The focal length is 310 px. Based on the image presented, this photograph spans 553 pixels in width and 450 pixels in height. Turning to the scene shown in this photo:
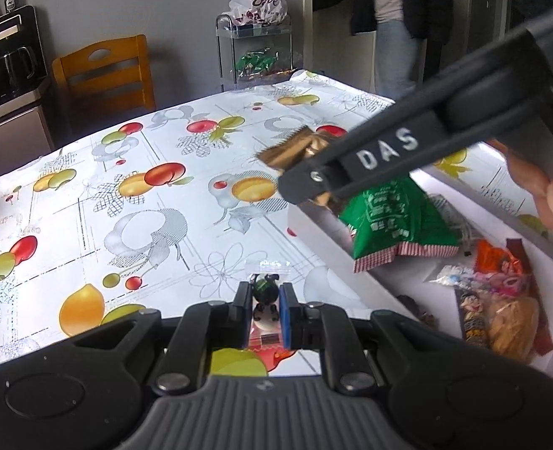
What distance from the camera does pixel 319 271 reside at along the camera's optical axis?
285mm

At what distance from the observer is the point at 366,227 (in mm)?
232

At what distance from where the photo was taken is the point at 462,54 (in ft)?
8.04

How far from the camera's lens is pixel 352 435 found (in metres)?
0.05

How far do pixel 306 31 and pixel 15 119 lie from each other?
1.52 m

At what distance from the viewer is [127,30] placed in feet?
3.48

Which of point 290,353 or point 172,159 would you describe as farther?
point 172,159

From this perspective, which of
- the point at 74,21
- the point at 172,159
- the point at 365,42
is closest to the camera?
the point at 172,159

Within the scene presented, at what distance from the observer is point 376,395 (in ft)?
0.20

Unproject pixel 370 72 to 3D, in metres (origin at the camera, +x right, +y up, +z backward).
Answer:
(0.774, 1.221, -2.222)

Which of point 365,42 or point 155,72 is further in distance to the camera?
point 365,42

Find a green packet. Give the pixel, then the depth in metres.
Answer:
[392,225], 0.241 metres

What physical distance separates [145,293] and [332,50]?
210.7cm

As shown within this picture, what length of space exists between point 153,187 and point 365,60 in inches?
90.03

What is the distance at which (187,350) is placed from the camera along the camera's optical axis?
72mm

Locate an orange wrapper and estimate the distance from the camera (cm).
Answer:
(497, 263), 24.5 cm

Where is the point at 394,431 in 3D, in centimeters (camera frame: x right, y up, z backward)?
(2.2, -3.8, -4.5)

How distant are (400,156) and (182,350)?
3.11 inches

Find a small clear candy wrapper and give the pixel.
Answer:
(267, 305)

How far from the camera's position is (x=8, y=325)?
0.716 feet
